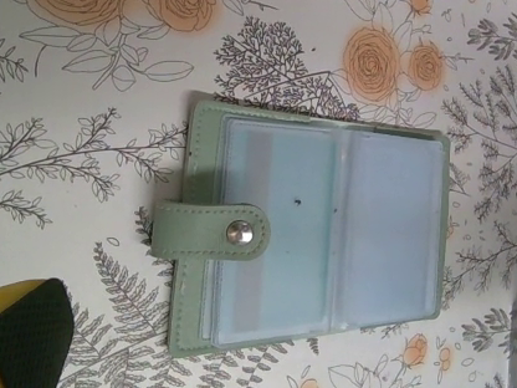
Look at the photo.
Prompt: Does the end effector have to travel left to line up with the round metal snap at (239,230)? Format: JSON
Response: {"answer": true}

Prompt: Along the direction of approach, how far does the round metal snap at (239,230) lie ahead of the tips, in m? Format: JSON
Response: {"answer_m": 0.081}

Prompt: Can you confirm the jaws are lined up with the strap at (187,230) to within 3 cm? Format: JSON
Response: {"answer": false}

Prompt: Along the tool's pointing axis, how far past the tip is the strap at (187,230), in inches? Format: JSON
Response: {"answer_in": 3.0}

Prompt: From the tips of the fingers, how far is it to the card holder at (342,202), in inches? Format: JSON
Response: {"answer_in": 5.6}

